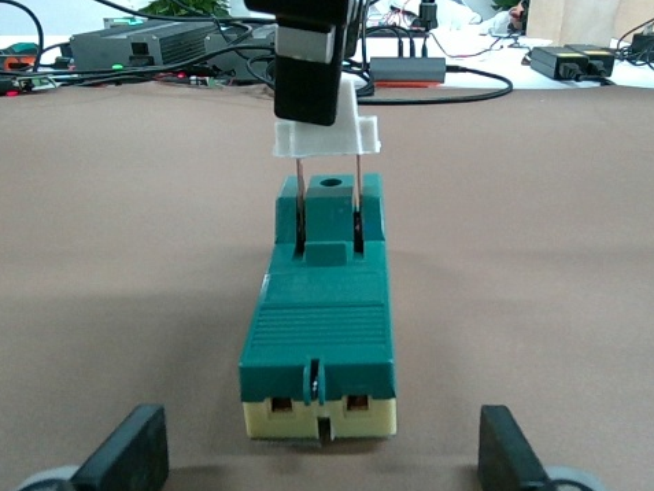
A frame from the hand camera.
Query: Give the 3D distance separating the spot at (576, 147) and the spot at (89, 266). Answer in cm.
Result: The 3D distance between the spot at (576, 147) and the spot at (89, 266) comes to 34.7 cm.
Query: Tell me the distance from the viewpoint to the spot at (158, 412). Answer in cm.
Result: The spot at (158, 412) sits 15.1 cm from the camera.
Query: From where the camera stands, is the spot at (180, 34) or the spot at (328, 269) closer?
Result: Between the spot at (180, 34) and the spot at (328, 269), the lens is nearest to the spot at (328, 269).
Query: depth from camera for the spot at (336, 91)
Answer in cm.
Result: The spot at (336, 91) is at a depth of 16.9 cm.
